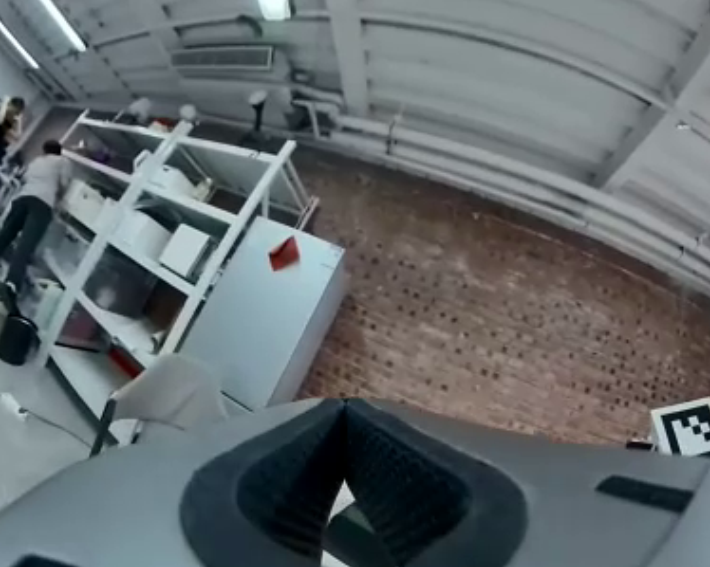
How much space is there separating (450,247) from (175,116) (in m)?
3.624

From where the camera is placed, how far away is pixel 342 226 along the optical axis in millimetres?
2159

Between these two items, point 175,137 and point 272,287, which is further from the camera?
point 175,137

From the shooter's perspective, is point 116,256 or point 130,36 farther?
point 130,36

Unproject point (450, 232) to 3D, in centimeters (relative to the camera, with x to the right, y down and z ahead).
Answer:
(72.0, -37.7, 207.3)

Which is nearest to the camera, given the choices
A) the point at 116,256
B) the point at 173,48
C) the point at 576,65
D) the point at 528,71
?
the point at 576,65

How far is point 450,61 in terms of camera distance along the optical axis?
155.8 cm

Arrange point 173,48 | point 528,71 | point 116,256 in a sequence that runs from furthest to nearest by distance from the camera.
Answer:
point 173,48
point 116,256
point 528,71

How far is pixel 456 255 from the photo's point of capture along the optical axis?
2.018m

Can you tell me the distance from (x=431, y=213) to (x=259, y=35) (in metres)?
1.765

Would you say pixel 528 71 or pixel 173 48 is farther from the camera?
pixel 173 48

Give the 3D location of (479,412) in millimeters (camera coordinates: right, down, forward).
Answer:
(789, 827, 1694)

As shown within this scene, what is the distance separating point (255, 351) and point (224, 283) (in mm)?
393

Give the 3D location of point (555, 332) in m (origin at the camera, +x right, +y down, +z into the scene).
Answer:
(1.392, 0.362, 1.788)

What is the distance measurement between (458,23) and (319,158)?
1521 mm

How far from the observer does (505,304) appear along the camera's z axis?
1.881 meters

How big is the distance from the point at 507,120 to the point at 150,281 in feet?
9.894

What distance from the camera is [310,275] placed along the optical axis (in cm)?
136.9

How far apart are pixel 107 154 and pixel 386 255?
112.44 inches

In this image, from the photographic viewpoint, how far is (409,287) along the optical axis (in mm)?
1978

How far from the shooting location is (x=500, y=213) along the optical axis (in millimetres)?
2088

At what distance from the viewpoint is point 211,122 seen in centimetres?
255.5

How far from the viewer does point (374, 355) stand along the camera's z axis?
1859 millimetres
